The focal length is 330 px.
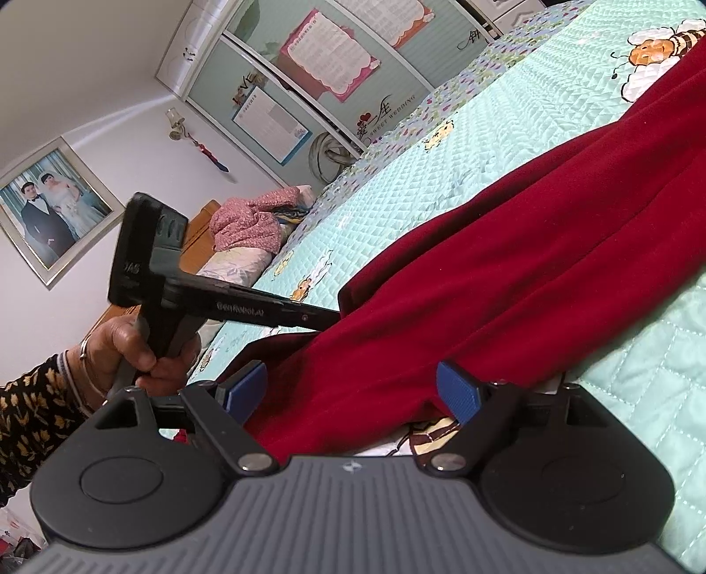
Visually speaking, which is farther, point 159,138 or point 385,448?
point 159,138

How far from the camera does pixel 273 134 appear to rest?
2.314 meters

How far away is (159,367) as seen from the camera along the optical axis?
0.201 meters

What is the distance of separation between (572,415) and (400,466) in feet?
0.160

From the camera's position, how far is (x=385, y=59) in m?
1.701

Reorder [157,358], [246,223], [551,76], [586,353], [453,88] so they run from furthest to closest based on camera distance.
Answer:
[246,223] → [453,88] → [551,76] → [157,358] → [586,353]

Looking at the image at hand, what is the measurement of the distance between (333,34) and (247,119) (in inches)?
39.18

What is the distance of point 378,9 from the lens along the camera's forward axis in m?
1.461

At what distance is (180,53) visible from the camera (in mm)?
1876

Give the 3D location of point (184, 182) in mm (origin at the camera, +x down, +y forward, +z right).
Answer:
(-776, 2007, -1227)

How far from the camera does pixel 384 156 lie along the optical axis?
33.87 inches

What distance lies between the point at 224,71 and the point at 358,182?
81.52 inches

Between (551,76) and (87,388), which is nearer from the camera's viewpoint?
(87,388)

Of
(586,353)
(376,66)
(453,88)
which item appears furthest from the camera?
(376,66)

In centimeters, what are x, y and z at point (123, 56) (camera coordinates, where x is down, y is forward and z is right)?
(-173.6, 146.9, -172.6)

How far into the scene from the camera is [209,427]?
0.216 ft

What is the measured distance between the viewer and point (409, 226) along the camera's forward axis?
31.0 centimetres

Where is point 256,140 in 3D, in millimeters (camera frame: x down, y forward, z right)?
(-1234, 2389, -824)

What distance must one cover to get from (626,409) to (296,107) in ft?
8.253

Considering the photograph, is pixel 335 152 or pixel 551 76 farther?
pixel 335 152

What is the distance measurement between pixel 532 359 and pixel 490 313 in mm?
29

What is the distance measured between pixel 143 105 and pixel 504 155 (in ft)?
9.446

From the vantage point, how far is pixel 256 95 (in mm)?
2092
